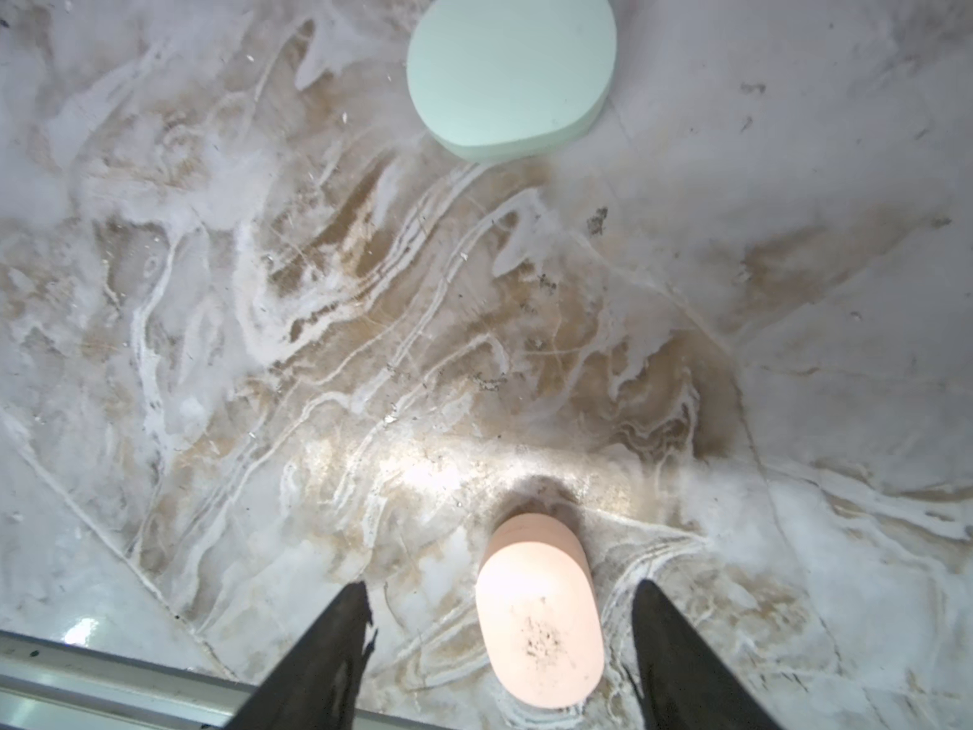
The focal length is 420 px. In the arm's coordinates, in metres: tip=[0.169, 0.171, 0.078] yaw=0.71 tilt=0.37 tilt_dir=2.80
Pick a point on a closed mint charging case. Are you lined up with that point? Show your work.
Closed mint charging case: pixel (510, 70)
Where the gripper would land: (530, 482)
Error right in the image: about -0.004 m
Error up in the image: about 0.123 m
Image right, in the arm's axes = (cos(yaw), sin(yaw)) = (cos(0.71), sin(0.71)) = (0.758, 0.652)
Image up, in the arm's axes = (-sin(yaw), cos(yaw)) = (-0.652, 0.758)
Move = error right * image right + error up * image up = -0.004 * (0.758, 0.652) + 0.123 * (-0.652, 0.758) = (-0.083, 0.091) m
Target = tip + move = (0.169, 0.171) + (-0.083, 0.091) = (0.086, 0.262) m
Length of the move = sqrt((-0.083)^2 + 0.091^2) = 0.123 m
Lined up (within 0.02 m)? 0.123 >= 0.02, so no
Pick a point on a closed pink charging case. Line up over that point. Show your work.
Closed pink charging case: pixel (536, 623)
Where the gripper would land: (530, 482)
Error right in the image: about 0.005 m
Error up in the image: about -0.035 m
Image right, in the arm's axes = (cos(yaw), sin(yaw)) = (cos(0.71), sin(0.71)) = (0.758, 0.652)
Image up, in the arm's axes = (-sin(yaw), cos(yaw)) = (-0.652, 0.758)
Move = error right * image right + error up * image up = 0.005 * (0.758, 0.652) + (-0.035) * (-0.652, 0.758) = (0.027, -0.023) m
Target = tip + move = (0.169, 0.171) + (0.027, -0.023) = (0.196, 0.148) m
Length of the move = sqrt(0.027^2 + (-0.023)^2) = 0.035 m
Already lined up (within 0.02 m)? 0.035 >= 0.02, so no
